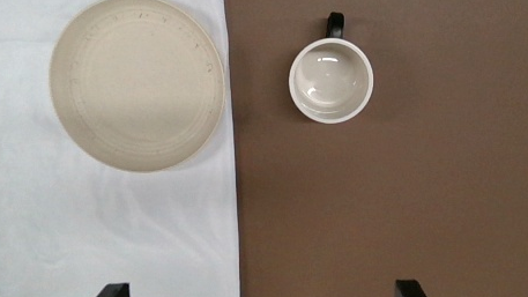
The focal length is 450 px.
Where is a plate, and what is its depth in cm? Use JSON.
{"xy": [136, 69], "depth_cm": 58.6}
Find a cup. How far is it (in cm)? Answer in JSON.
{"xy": [332, 72], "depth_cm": 58.3}
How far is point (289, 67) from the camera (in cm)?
58.8
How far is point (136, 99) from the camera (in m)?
0.593
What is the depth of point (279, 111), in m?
0.598
